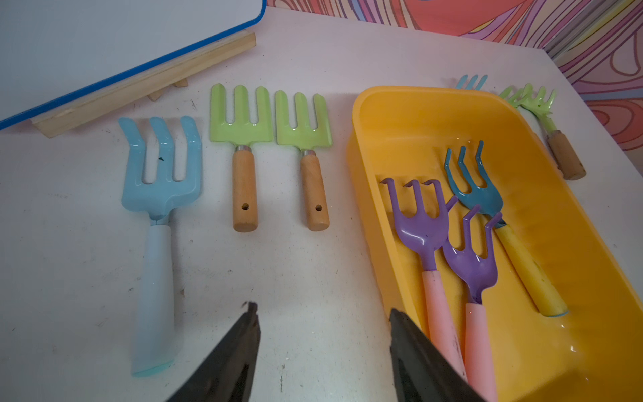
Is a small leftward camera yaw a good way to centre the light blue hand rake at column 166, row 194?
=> yes
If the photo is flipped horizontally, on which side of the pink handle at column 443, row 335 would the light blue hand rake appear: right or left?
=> right
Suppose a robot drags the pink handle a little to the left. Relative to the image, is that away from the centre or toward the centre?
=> toward the centre
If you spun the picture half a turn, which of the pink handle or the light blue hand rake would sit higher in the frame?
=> the pink handle
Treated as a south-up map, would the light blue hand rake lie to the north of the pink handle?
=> no
